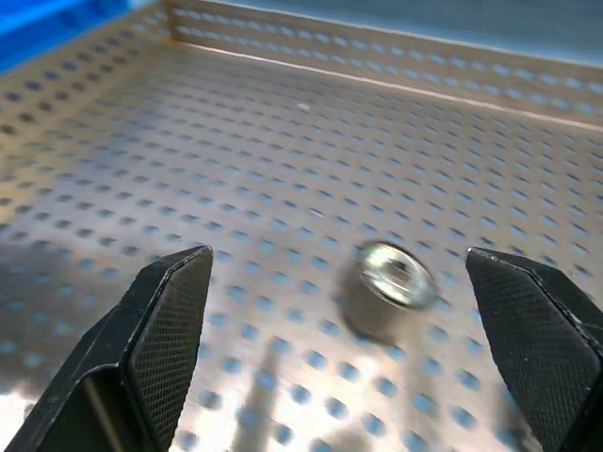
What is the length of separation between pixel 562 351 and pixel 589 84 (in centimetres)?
27.1

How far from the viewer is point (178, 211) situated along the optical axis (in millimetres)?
209

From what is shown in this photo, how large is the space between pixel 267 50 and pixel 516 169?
222mm

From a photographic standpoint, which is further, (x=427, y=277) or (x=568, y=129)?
(x=568, y=129)

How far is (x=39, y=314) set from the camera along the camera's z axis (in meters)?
0.167

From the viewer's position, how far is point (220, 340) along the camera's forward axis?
0.161 metres

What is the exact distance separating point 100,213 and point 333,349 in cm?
14.9

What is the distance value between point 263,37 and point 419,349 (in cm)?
27.9

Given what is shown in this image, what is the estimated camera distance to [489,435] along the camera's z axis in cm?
13.7

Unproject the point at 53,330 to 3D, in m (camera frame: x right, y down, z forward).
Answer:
(-0.108, 0.045, 0.162)

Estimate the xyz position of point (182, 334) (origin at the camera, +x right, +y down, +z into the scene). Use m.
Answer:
(-0.024, 0.022, 0.077)

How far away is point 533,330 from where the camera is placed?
7.4 centimetres

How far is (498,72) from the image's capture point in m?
0.265

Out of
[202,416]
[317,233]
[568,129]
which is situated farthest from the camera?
[568,129]

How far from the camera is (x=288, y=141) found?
0.250m

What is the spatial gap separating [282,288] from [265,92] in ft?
0.582

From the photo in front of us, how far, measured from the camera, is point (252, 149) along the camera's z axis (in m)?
0.245

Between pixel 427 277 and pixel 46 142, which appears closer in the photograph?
pixel 427 277

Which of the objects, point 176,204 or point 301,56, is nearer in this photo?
point 176,204

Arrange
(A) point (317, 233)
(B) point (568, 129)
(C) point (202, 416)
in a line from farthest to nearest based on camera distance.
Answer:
1. (B) point (568, 129)
2. (A) point (317, 233)
3. (C) point (202, 416)

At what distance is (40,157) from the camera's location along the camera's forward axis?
238mm

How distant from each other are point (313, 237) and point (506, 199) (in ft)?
0.390

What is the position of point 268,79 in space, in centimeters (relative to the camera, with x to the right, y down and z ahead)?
(-2.4, -12.3, 30.3)
